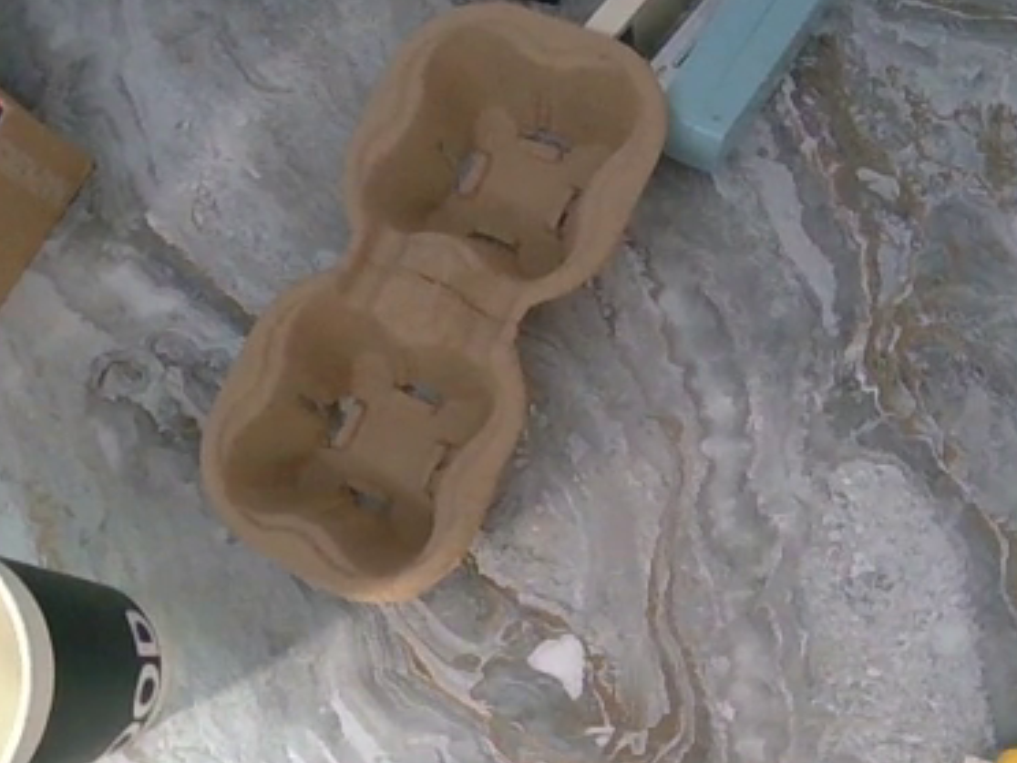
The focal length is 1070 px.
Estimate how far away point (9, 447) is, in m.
0.445
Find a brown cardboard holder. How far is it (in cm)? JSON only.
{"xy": [364, 425], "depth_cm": 40.4}
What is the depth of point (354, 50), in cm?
44.4
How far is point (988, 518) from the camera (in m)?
0.349
